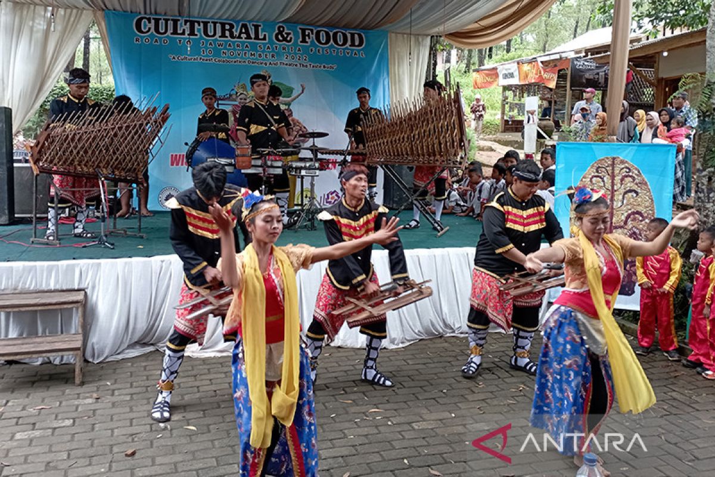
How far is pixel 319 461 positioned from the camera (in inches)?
156

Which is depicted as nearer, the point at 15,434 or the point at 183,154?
the point at 15,434

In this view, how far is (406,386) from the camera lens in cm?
531

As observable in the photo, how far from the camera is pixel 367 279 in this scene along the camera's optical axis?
486cm

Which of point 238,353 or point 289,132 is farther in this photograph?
point 289,132

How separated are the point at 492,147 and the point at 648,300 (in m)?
17.1

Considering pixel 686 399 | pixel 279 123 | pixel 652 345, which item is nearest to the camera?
pixel 686 399

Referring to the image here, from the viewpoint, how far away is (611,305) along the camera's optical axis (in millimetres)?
3814

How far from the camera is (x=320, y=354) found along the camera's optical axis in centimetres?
591

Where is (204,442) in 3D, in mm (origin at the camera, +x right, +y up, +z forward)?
(-941, -1257, 4203)

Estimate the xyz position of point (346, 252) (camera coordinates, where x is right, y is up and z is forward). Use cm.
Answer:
(-5, -7, 338)

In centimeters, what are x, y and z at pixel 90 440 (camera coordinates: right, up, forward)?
(-164, -125, 420)

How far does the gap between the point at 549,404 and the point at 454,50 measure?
36286 millimetres

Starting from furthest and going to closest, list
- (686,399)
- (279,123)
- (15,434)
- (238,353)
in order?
(279,123) → (686,399) → (15,434) → (238,353)

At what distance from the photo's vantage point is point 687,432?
441 cm

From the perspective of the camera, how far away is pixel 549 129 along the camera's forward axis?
19.8 metres

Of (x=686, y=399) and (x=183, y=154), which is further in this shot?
(x=183, y=154)

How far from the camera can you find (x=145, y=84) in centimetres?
962

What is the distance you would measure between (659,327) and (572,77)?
1132 centimetres

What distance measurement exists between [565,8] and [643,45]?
24.5m

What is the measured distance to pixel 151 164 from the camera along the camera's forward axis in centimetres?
966

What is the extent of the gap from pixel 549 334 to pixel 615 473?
853 millimetres

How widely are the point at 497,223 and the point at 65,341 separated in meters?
3.38
